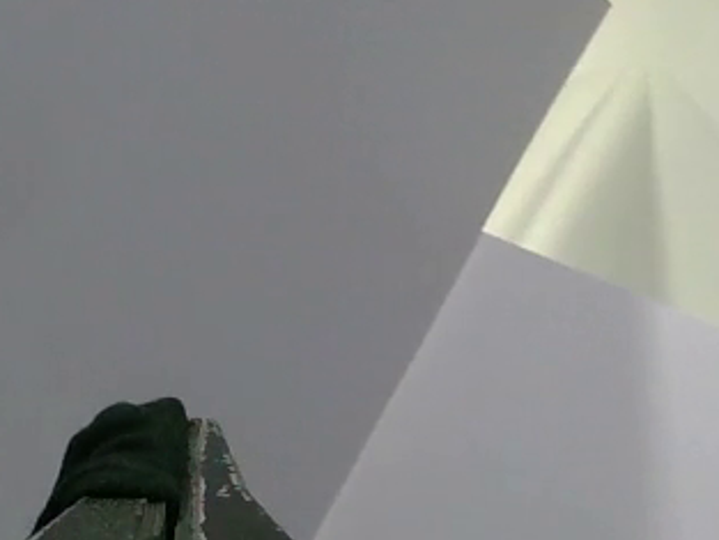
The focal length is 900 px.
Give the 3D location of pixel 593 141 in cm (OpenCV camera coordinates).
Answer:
(29.8, -16.5, 123.6)

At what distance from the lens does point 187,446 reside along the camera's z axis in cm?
12.3

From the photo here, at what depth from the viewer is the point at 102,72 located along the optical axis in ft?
2.69

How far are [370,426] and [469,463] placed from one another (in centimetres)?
15.6

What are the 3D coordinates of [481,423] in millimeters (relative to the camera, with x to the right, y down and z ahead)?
(144, 187, 1109)

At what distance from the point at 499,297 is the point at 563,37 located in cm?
32.7

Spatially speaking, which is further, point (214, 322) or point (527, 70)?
point (527, 70)

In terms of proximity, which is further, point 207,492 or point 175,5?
point 175,5

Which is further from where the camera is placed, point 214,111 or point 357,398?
point 357,398

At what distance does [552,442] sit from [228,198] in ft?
1.49

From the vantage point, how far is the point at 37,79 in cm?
78.7

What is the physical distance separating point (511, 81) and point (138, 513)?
1.09m

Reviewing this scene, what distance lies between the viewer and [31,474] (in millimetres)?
910

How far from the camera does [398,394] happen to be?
120.9 cm

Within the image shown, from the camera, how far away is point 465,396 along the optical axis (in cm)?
114.1

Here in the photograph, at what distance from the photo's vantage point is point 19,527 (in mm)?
923

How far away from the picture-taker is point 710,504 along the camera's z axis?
0.91 meters

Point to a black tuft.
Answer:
(120, 451)
